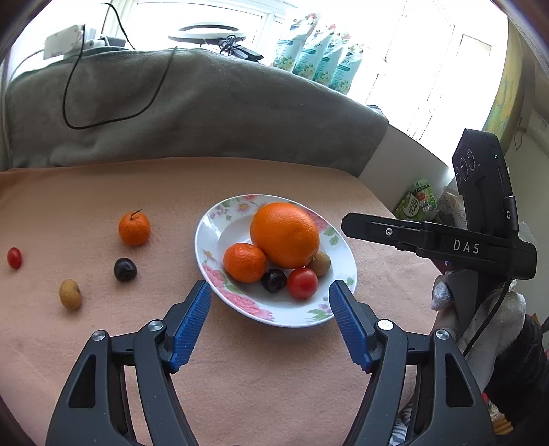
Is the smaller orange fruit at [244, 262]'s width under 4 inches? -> yes
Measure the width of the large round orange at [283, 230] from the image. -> roughly 2.8 inches
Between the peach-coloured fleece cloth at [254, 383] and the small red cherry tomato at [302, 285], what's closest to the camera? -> The peach-coloured fleece cloth is closer.
